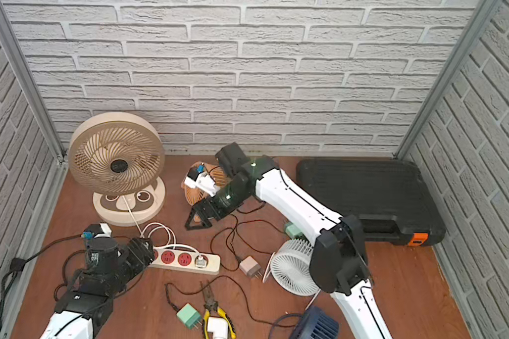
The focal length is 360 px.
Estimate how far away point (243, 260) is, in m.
0.962
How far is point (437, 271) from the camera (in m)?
0.962
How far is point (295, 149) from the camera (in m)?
1.268
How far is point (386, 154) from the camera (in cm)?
126.4
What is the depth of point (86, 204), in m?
1.086
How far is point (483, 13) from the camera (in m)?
0.870
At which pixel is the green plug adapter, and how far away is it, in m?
(187, 314), 0.858 m
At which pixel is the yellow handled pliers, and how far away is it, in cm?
(210, 307), 88.5 cm
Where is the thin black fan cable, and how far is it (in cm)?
(177, 309), 87.8 cm
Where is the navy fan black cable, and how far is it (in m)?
(291, 314), 0.886 m
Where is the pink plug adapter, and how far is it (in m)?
(249, 266), 0.946 m
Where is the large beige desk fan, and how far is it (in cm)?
(119, 157), 87.1 cm
